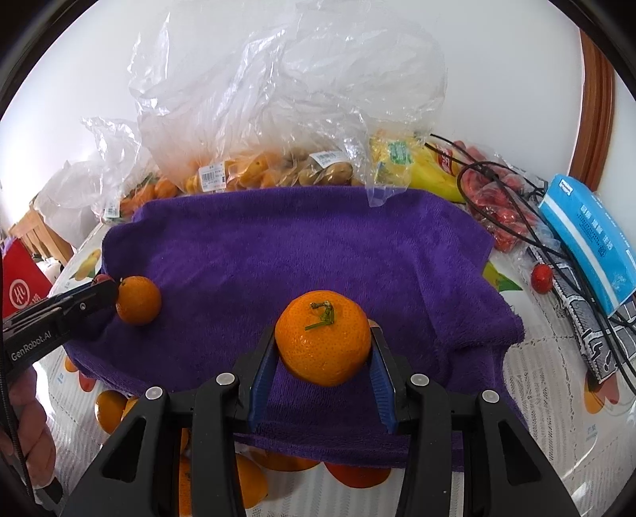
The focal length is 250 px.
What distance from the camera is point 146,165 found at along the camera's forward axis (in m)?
0.213

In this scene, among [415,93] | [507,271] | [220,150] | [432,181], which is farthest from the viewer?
[220,150]

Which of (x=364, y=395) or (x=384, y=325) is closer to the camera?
(x=364, y=395)

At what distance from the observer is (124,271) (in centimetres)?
19.3

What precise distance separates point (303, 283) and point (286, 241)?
5.5cm

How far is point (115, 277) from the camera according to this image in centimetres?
18.0

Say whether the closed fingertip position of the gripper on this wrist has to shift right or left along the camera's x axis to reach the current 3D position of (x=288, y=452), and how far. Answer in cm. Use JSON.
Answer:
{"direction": "left", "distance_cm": 1.8}

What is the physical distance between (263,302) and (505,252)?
23.0 centimetres

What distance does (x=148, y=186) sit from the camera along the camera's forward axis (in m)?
0.302

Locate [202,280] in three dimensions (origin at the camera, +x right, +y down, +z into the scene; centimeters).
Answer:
(-10.5, 0.9, 19.6)

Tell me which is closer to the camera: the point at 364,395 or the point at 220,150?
the point at 364,395

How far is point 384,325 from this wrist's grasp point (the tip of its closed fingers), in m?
0.047

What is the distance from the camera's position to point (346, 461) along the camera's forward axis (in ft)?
0.311

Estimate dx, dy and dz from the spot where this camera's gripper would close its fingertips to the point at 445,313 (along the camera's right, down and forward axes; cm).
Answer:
(7.4, -1.0, 0.6)

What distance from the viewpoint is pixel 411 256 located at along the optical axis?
0.190 metres

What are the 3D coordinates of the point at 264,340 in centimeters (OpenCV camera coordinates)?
(-2.5, 3.0, 10.0)

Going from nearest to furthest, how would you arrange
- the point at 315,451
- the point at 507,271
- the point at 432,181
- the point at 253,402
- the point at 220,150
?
the point at 253,402 → the point at 315,451 → the point at 507,271 → the point at 432,181 → the point at 220,150

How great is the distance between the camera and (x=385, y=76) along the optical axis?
155mm

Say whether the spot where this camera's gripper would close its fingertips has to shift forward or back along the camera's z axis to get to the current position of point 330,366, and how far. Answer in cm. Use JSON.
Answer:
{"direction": "back", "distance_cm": 3.5}

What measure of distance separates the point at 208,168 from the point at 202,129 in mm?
72

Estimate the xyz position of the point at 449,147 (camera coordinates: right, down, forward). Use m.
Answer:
(0.181, -0.176, 0.284)

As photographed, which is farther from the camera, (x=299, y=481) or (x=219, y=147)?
(x=219, y=147)

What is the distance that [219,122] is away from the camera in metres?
0.221

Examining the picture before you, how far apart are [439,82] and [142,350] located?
0.293 meters

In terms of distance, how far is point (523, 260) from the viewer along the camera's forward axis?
182 mm

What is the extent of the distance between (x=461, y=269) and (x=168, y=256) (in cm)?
27.0

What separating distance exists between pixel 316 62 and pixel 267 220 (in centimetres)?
16.6
